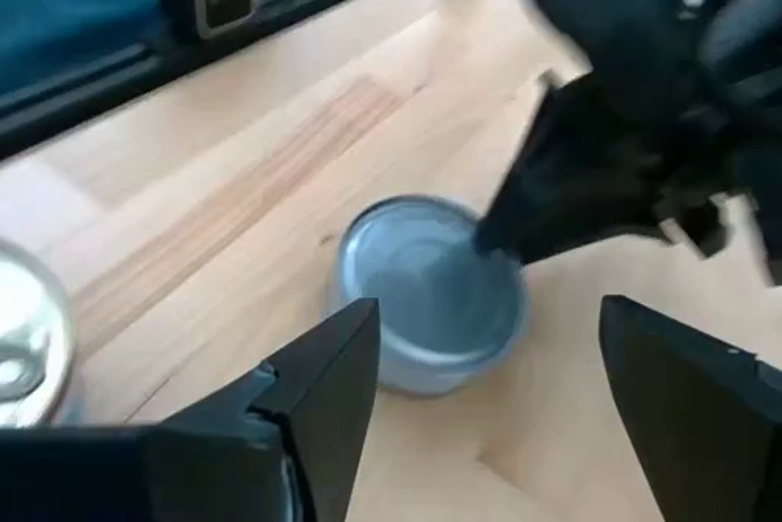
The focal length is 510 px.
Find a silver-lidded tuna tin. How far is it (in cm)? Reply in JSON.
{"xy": [448, 293], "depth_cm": 22.6}
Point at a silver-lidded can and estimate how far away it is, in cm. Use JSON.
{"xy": [3, 319], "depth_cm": 14.7}
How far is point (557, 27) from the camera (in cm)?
16.9
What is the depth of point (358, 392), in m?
0.089
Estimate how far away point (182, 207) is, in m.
0.231
